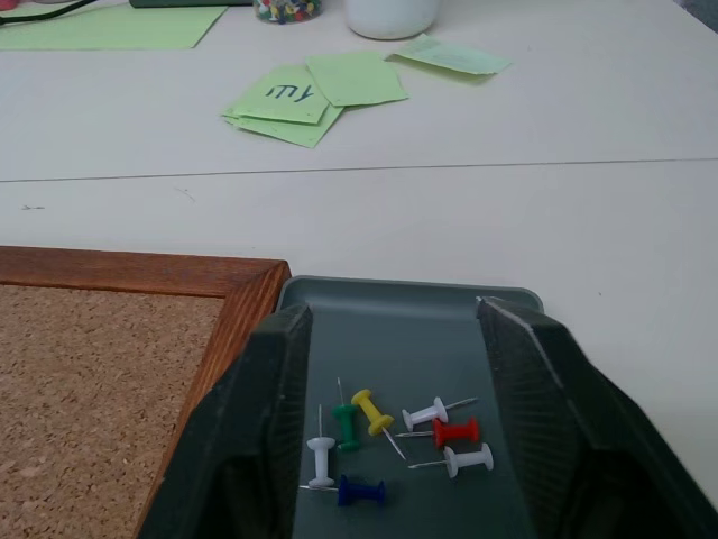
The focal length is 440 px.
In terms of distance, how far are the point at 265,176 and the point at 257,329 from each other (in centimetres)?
18.5

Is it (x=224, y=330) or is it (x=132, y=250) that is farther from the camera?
(x=132, y=250)

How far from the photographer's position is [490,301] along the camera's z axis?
97 millimetres

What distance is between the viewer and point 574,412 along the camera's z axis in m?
0.062

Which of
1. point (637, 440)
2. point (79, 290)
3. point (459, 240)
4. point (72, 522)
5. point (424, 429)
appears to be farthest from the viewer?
point (459, 240)

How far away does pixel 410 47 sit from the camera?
34.5cm

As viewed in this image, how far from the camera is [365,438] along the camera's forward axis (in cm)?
15.0

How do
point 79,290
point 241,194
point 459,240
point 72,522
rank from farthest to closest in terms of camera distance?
1. point 241,194
2. point 459,240
3. point 79,290
4. point 72,522

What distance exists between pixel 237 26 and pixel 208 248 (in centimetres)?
29.3

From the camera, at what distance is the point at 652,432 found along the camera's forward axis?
62 mm

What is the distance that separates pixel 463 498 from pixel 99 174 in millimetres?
254

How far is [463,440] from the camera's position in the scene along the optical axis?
0.147 m

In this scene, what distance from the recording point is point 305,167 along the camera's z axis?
25.5 centimetres

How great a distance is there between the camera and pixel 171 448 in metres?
0.132

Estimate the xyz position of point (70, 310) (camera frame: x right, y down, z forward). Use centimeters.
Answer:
(-11.0, 1.5, 17.0)

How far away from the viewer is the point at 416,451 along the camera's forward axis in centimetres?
14.7

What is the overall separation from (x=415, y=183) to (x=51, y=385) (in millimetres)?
186

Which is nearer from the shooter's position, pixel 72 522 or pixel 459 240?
pixel 72 522

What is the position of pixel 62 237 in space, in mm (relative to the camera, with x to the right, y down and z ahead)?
(-146, -17, 219)

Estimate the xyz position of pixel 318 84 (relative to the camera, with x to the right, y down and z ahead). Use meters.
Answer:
(-0.025, -0.130, 0.308)

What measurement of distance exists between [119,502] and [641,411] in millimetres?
130

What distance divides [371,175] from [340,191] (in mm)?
21

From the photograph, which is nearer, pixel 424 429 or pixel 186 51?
pixel 424 429
